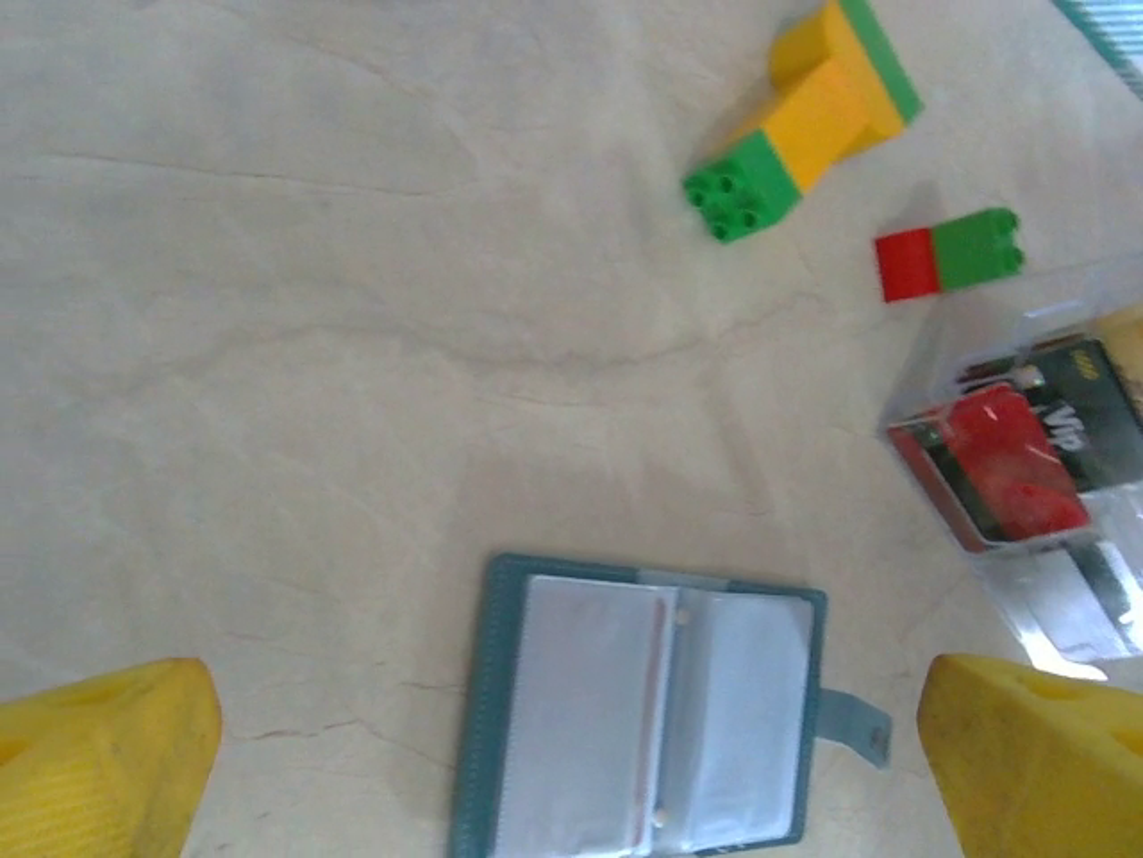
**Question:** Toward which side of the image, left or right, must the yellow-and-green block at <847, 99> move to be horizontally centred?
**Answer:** left

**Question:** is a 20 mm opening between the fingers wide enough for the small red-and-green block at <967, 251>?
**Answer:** no

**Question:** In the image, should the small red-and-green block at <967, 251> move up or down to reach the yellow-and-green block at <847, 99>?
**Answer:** up

